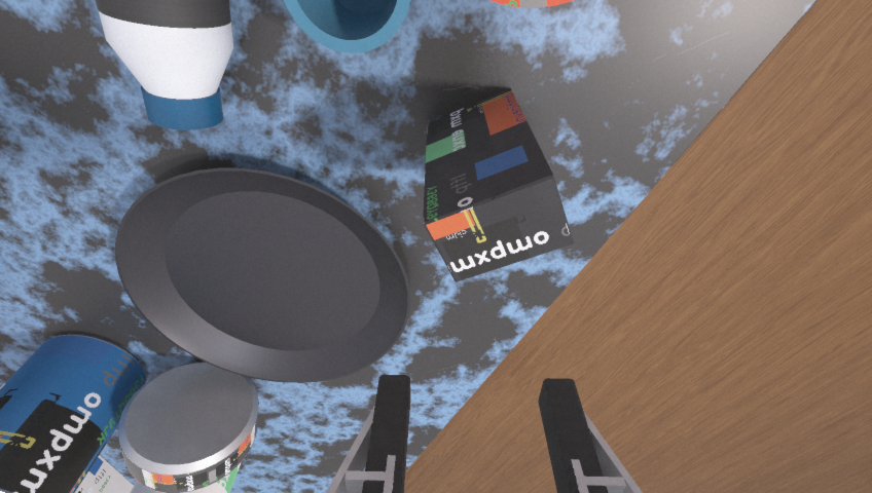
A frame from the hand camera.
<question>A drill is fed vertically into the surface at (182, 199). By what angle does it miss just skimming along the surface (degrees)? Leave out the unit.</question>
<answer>57</answer>
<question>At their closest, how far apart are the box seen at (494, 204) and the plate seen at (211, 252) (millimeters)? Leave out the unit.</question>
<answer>48</answer>
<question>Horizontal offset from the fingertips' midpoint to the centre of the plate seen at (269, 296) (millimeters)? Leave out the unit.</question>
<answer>148</answer>
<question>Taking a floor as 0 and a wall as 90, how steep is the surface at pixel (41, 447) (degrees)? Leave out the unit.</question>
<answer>90</answer>
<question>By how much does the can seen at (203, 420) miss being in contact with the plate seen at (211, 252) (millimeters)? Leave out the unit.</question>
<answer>10</answer>
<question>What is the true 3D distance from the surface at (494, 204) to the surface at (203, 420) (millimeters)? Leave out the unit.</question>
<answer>270</answer>
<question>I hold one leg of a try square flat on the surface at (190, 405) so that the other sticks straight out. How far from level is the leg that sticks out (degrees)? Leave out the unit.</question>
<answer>0</answer>
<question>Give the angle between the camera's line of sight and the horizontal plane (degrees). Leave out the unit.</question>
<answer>54</answer>
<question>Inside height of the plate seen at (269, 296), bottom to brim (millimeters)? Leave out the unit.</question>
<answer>13</answer>
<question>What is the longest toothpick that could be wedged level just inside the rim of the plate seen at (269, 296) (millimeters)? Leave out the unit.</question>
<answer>174</answer>
